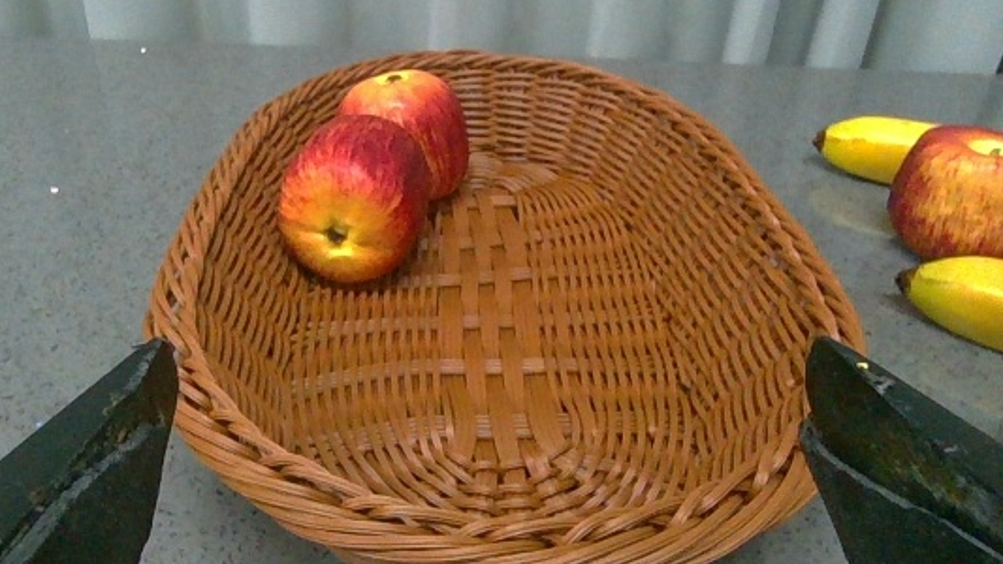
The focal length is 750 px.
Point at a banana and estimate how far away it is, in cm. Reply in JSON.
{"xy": [866, 145], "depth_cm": 46.0}
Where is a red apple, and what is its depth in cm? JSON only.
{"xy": [418, 98], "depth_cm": 37.1}
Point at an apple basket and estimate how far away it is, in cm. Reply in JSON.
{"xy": [539, 422], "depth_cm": 27.5}
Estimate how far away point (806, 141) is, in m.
0.522
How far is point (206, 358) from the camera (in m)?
0.222
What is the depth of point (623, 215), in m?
0.395
